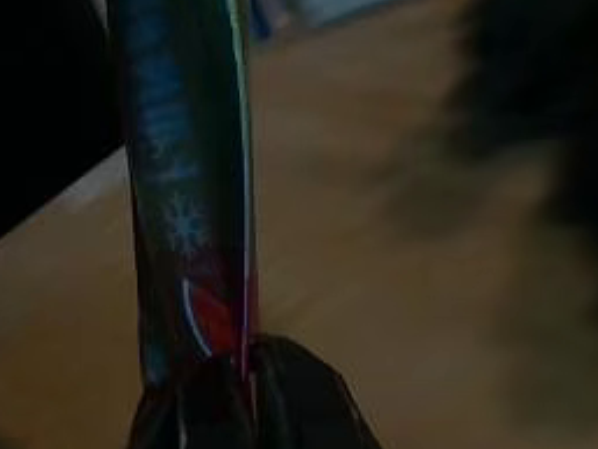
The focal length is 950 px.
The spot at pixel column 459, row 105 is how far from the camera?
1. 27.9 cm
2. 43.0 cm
2. 43.0 cm

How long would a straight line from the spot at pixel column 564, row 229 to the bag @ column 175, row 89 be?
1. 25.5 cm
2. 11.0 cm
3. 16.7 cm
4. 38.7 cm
1. 25.5 cm

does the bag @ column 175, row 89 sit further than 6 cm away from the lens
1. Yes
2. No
1. Yes

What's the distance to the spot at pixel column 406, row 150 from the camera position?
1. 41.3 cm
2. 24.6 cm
1. 41.3 cm

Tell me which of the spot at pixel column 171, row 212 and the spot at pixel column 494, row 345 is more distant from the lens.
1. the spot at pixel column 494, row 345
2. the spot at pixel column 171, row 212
1. the spot at pixel column 494, row 345

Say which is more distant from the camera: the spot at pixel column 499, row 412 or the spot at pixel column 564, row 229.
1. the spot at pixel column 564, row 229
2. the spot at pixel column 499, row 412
1. the spot at pixel column 564, row 229

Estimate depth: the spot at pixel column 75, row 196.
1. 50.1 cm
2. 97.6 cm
1. 50.1 cm

